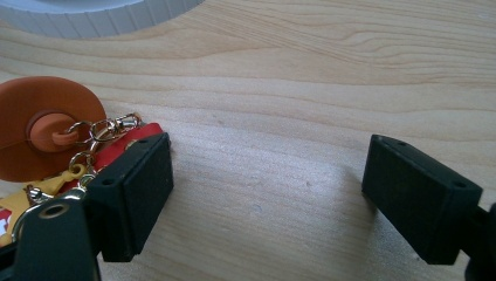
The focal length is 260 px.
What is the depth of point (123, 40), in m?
0.14
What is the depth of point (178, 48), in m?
0.14
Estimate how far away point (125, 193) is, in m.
0.06
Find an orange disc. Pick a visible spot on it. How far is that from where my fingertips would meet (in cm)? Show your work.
Where the fingertips would meet: at (267, 155), depth ≈ 11.2 cm
Orange disc: at (41, 124), depth ≈ 8.4 cm
Ahead = object depth − fingertip depth = 8.4 − 11.2 = -2.8 cm
Right of the fingertips ≈ -7.7 cm
Down from the fingertips ≈ -1.2 cm
Total distance = √(ahead² + right² + down²) = √((-2.8)² + (-7.7)² + (-1.2)²) = 8.3 cm
